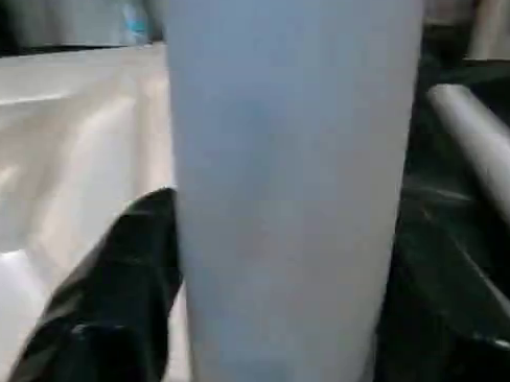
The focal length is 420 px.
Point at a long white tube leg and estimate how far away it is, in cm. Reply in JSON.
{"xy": [295, 10], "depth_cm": 5.3}
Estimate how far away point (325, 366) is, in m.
0.077
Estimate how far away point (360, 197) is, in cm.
6.5
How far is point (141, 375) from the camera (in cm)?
6.3
